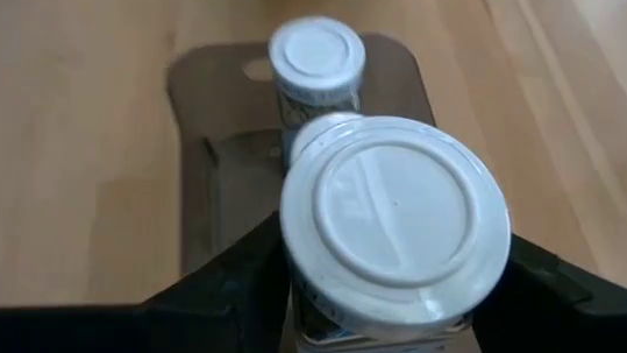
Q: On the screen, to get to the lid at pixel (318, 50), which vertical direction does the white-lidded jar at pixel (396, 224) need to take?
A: up
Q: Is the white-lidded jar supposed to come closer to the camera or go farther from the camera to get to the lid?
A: farther
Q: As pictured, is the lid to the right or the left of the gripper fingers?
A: left
